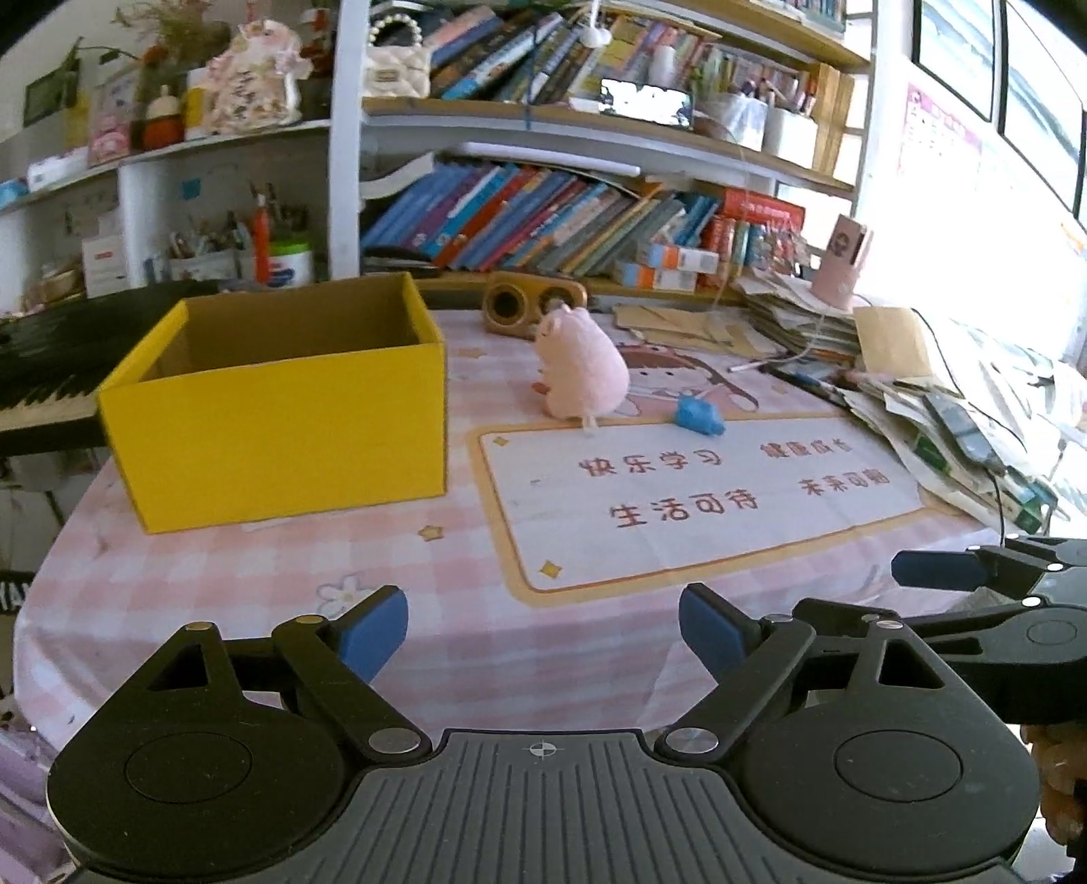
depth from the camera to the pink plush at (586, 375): 0.442 m
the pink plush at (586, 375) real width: 0.103 m
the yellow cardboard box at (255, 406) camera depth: 0.270 m
